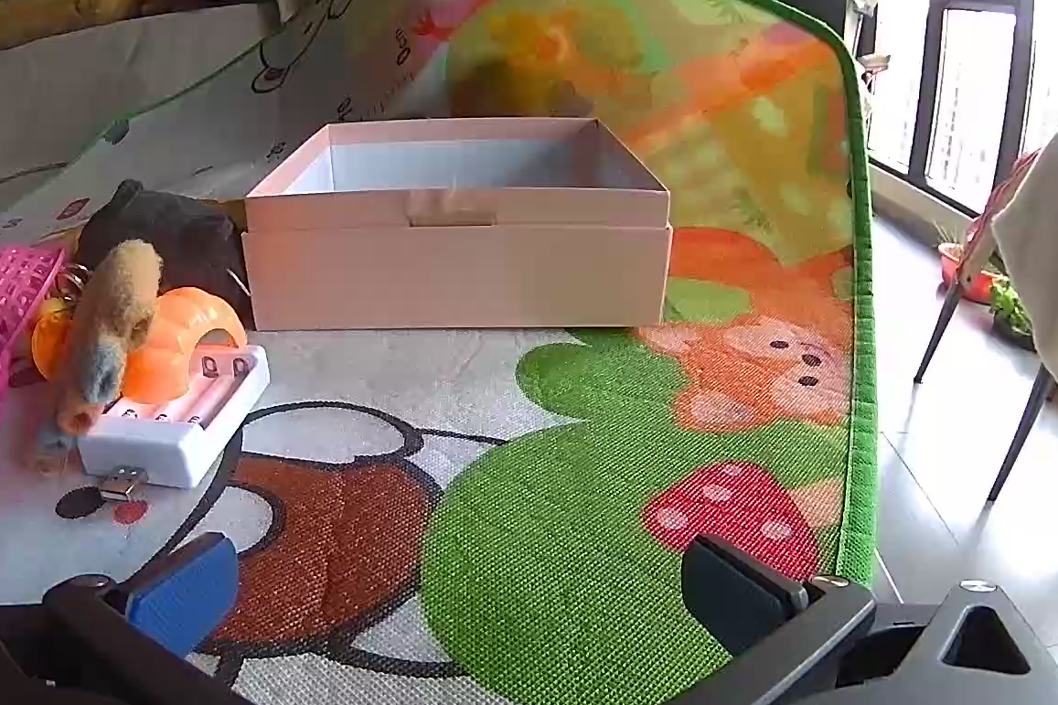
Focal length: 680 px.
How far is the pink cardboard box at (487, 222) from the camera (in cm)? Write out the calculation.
Actual size: about 19.0 cm
Endpoints: (247, 225), (667, 221)
Size in pixels = sqrt((667 - 247)^2 + (225 - 221)^2) = 420 px
Depth = focal length * actual size / size in pixels = 680 * 19.0 / 420 = 30.8 cm
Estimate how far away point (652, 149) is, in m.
0.469
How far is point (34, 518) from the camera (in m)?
0.195
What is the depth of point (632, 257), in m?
0.298
